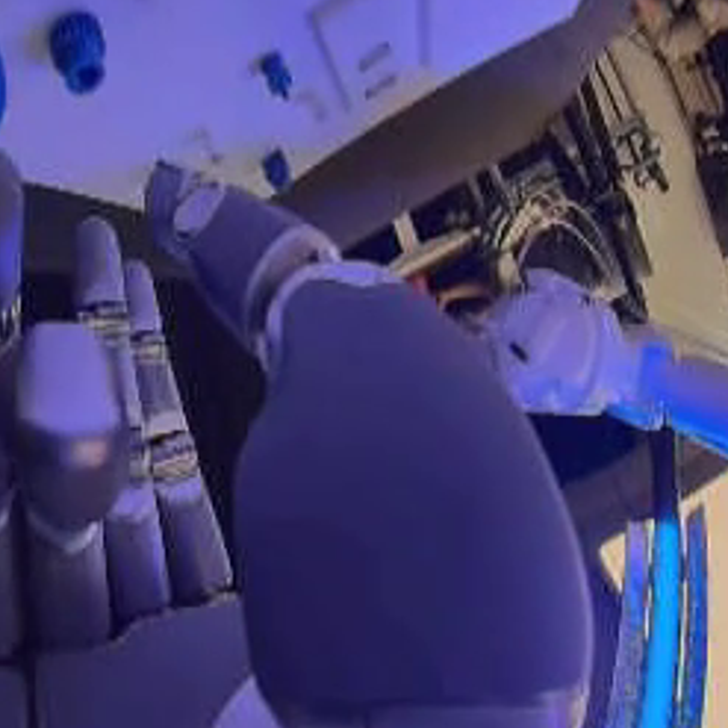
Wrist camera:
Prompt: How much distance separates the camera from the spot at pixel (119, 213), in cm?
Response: around 23.6 cm

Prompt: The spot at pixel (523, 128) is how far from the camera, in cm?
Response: around 56.4 cm

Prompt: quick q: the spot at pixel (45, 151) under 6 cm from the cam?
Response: no

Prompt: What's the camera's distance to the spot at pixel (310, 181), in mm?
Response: around 381 mm

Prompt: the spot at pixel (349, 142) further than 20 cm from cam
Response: yes

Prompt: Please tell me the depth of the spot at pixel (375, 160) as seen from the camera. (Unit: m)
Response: around 0.422 m

